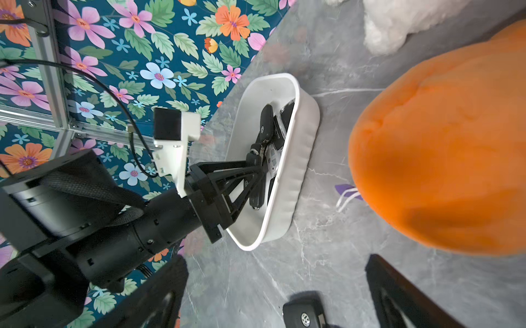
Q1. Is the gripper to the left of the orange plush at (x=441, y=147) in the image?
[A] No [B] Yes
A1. B

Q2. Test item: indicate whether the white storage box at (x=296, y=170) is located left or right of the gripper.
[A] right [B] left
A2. A

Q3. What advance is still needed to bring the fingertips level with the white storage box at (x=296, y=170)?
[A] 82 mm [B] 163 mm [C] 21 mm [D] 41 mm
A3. B

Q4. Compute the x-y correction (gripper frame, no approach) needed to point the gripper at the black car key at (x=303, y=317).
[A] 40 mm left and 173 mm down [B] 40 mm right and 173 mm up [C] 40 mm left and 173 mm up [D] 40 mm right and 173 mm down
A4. D

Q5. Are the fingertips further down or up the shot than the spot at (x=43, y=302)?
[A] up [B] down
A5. A

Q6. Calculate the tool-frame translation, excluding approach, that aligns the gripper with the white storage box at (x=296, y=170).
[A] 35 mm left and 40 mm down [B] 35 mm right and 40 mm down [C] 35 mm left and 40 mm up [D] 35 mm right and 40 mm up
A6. B

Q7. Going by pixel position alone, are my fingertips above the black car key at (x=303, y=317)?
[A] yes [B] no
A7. A

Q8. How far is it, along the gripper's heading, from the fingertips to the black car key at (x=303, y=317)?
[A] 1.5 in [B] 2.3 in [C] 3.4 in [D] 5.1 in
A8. B

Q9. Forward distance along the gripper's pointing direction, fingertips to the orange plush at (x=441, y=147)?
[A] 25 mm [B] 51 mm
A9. A

